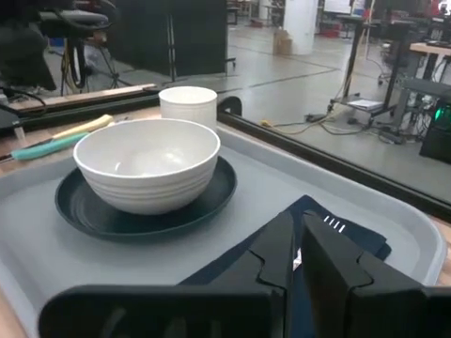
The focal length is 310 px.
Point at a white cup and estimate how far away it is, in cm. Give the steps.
Location: (187, 102)
Opposite edges: (159, 96), (216, 111)
Apparent size = √((216 - 159)² + (111 - 96)²) = 59 px
Real size ≈ 8.5 cm
Distance from the camera = focal length × real size / apparent size = 310 × 8.5 / 59 = 44.7 cm
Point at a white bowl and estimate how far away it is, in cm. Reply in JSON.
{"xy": [146, 159], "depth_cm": 38.4}
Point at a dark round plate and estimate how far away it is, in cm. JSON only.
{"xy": [103, 222], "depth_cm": 31.8}
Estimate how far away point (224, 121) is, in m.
0.621
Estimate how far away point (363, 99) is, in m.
3.622
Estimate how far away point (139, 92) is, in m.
0.709
